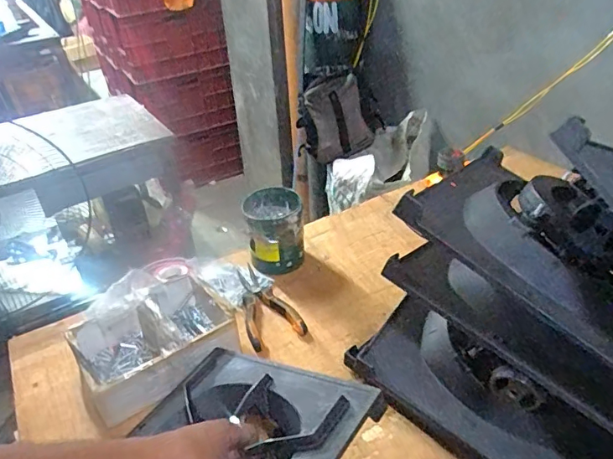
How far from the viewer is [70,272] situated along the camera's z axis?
1998mm

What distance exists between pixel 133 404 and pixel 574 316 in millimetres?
548

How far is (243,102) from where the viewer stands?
2302mm

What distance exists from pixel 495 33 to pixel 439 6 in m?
0.18

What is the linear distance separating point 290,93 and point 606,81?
3.980 ft

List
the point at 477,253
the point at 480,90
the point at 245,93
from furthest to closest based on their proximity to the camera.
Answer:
the point at 245,93 → the point at 480,90 → the point at 477,253

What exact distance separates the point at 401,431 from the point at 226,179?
2.31m

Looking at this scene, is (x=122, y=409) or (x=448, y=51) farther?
(x=448, y=51)

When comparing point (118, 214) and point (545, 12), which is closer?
point (545, 12)

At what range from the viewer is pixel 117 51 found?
2.57 meters

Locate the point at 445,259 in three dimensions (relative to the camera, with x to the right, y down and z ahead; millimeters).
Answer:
(176, 38, 622)

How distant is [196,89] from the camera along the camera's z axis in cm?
256.8

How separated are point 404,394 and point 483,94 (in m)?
0.98

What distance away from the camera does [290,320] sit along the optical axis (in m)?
0.79

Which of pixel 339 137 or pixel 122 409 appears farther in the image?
pixel 339 137

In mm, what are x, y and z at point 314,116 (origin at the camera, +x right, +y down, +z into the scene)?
(22, -347, 1474)

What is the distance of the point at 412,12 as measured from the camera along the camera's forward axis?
1.37 metres

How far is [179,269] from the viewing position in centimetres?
87.0

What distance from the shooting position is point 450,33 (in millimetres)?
1314

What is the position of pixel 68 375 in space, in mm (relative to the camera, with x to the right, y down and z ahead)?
(-371, 228, 720)

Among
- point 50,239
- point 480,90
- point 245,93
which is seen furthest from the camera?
point 245,93

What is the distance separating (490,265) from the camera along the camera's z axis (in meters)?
0.47

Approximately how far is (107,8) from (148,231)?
120.0cm
